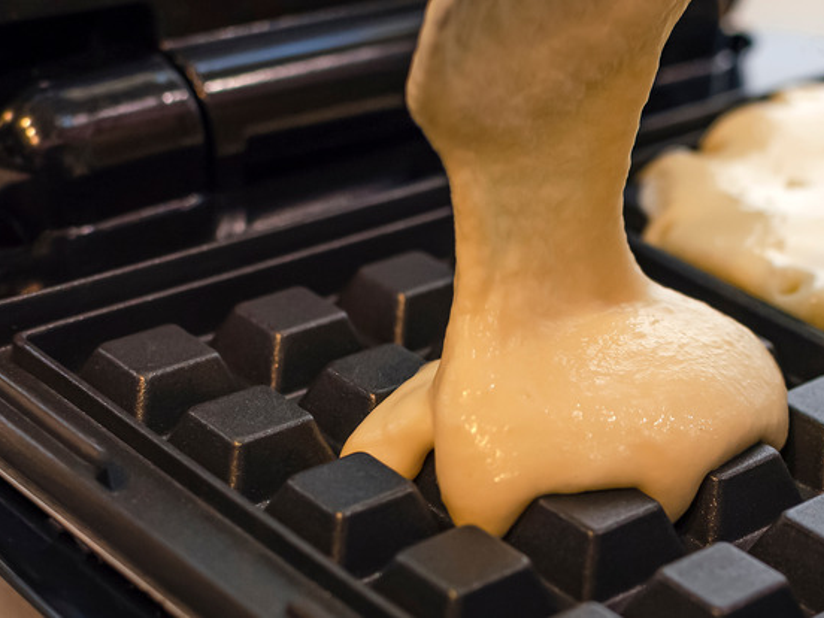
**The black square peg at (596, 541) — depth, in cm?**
25.3 cm.

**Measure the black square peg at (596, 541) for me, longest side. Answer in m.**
0.021 m.

